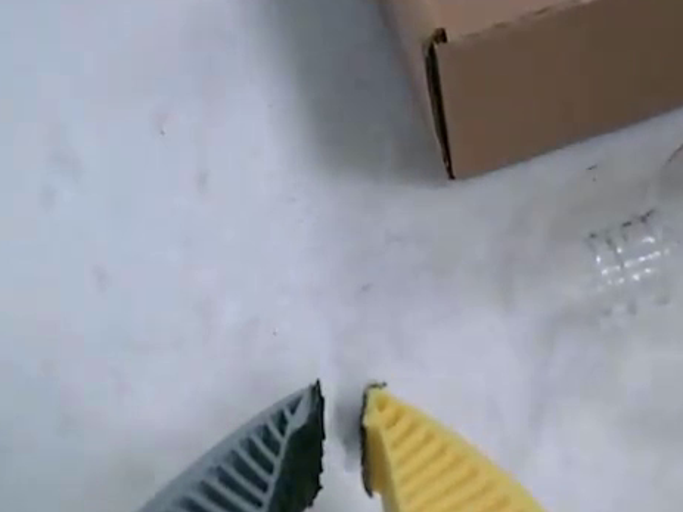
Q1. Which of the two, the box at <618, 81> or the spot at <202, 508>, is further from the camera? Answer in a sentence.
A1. Depth comparison of the box at <618, 81> and the spot at <202, 508>: the farther is the box at <618, 81>.

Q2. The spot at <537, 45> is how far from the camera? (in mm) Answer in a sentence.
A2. In camera coordinates, the spot at <537, 45> has a depth of 130mm.

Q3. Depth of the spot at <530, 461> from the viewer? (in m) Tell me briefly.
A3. From the lens, the spot at <530, 461> is about 0.140m away.

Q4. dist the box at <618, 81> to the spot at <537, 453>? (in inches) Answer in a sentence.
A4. The vector from the box at <618, 81> to the spot at <537, 453> has a length of 3.3in.

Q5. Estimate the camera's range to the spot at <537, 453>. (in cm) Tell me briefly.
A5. The spot at <537, 453> lies at roughly 14.0cm from the camera.

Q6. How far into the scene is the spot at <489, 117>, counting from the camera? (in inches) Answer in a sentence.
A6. Looking through the camera, the spot at <489, 117> is about 5.8in away.

